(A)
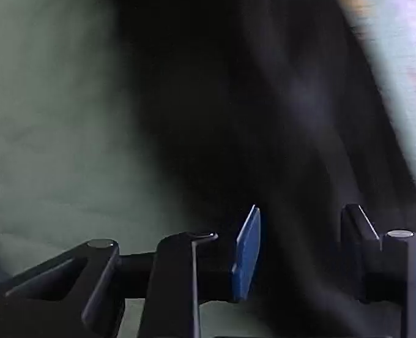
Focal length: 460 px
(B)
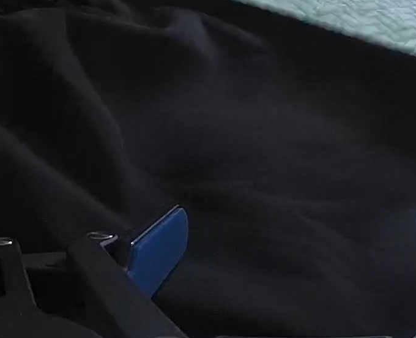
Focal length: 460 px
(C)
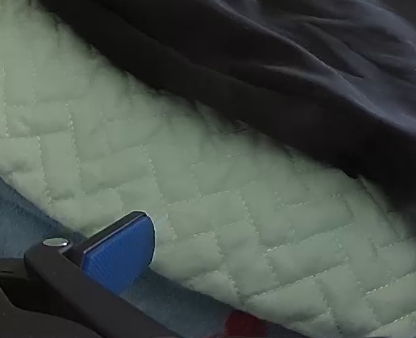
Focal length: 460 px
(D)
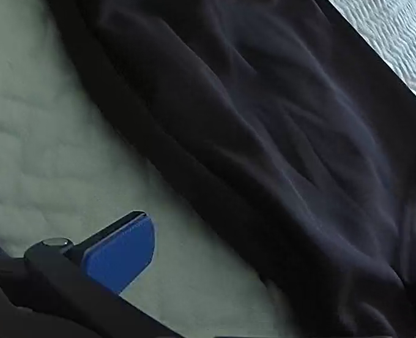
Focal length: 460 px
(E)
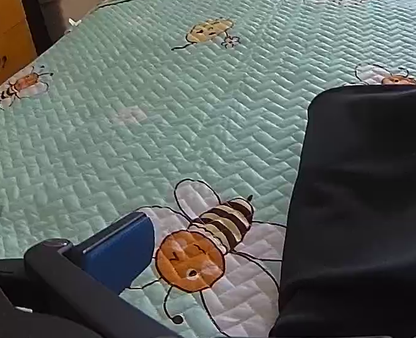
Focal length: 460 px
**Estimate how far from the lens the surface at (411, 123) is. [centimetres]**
The surface at (411, 123) lies at roughly 37.9 centimetres from the camera.

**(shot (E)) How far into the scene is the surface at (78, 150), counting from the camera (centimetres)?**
Measured from the camera, the surface at (78, 150) is 53.4 centimetres away.

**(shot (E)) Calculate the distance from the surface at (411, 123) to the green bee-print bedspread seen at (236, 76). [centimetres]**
As the crow flies, the surface at (411, 123) to the green bee-print bedspread seen at (236, 76) is 29.1 centimetres.

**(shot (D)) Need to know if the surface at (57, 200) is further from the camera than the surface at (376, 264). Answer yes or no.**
no

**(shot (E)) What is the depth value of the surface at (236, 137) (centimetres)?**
In camera coordinates, the surface at (236, 137) has a depth of 50.1 centimetres.

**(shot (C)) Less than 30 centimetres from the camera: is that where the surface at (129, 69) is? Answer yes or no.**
yes

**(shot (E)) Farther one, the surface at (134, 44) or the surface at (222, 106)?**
As for the surface at (134, 44) and the surface at (222, 106), the farther away is the surface at (134, 44).

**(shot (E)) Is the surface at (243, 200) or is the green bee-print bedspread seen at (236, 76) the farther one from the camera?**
Given the surface at (243, 200) and the green bee-print bedspread seen at (236, 76), the farther one from the lens is the green bee-print bedspread seen at (236, 76).

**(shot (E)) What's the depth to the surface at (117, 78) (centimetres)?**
The distance from the camera to the surface at (117, 78) is 67.4 centimetres.

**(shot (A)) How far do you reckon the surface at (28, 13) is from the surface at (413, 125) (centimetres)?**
The distance of the surface at (28, 13) from the surface at (413, 125) is about 58.5 centimetres.

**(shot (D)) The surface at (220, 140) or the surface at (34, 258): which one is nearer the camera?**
Of the surface at (220, 140) and the surface at (34, 258), the shallower in depth is the surface at (34, 258).

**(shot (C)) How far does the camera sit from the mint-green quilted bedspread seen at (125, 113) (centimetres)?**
The camera is separated from the mint-green quilted bedspread seen at (125, 113) by 20.6 centimetres.

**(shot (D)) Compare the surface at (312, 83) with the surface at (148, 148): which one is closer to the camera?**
Comparing how far the surface at (312, 83) and the surface at (148, 148) are from the camera, the nearer is the surface at (148, 148).

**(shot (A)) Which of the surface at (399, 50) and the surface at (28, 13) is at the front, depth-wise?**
The nearer to the camera, of the surface at (399, 50) and the surface at (28, 13), is the surface at (28, 13).

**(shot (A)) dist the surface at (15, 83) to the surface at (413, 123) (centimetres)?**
The surface at (15, 83) and the surface at (413, 123) are 59.6 centimetres apart.

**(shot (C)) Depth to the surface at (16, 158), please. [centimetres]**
The distance from the camera to the surface at (16, 158) is 18.3 centimetres.

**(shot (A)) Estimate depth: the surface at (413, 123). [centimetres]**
The estimated depth of the surface at (413, 123) from the camera is 61.8 centimetres.

